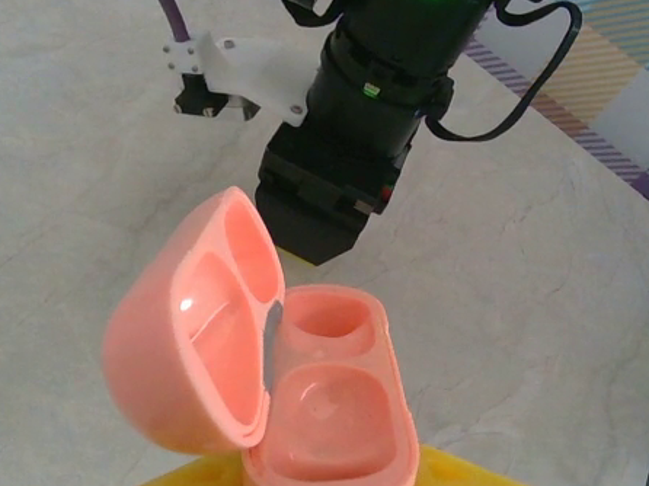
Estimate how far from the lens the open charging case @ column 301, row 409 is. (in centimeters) 7.6 cm
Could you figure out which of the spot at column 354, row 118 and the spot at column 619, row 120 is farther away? the spot at column 619, row 120
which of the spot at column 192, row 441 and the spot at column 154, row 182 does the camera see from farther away the spot at column 154, row 182
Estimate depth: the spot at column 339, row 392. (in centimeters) 8.0 cm
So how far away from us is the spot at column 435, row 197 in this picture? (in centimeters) 48.0 cm
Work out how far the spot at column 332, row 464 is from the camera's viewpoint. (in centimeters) 6.8 cm
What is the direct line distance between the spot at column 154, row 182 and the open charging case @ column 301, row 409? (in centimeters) 32.5 cm
